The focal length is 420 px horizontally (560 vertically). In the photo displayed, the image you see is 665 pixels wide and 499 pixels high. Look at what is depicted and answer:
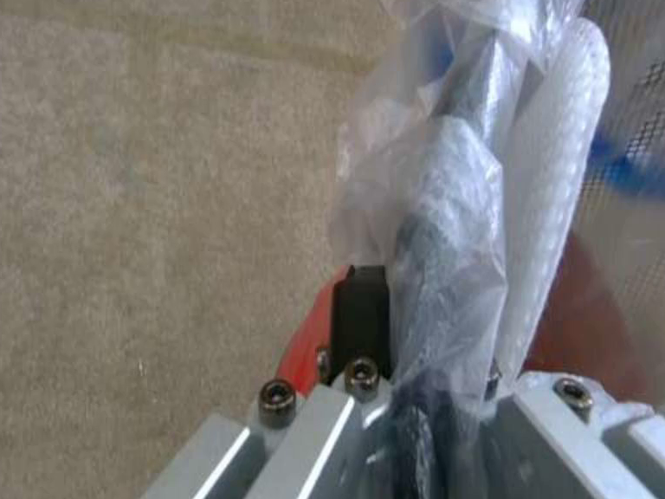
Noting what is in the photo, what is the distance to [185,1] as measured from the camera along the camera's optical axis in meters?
0.68

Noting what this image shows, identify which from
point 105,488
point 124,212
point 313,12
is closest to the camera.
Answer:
point 105,488

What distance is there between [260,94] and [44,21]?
28.3 centimetres

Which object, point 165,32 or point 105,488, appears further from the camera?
point 165,32

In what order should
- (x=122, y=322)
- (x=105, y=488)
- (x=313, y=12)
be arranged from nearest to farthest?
1. (x=105, y=488)
2. (x=122, y=322)
3. (x=313, y=12)

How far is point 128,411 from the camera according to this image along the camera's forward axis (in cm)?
41.3

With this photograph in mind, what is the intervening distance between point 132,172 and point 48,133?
9.8 centimetres

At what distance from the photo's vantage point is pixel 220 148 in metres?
0.58

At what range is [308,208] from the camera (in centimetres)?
58.0

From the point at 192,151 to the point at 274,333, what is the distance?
0.22m

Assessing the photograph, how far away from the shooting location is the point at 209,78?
2.060ft

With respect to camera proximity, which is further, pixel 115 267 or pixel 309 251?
pixel 309 251

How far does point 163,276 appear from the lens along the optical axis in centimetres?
48.0

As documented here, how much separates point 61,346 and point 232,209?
0.21m

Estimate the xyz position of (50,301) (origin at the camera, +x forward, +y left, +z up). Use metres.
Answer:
(0.435, 0.282, -0.039)

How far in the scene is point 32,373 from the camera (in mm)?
403

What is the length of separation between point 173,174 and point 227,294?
5.57 inches

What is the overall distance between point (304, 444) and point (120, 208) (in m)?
0.49

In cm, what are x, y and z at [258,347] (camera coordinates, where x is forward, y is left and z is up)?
(47.4, 8.2, -8.2)

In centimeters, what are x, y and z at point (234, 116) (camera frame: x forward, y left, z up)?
(61.2, 13.8, 14.1)

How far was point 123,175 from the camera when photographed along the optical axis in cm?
51.9

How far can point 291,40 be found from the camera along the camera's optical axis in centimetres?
71.9
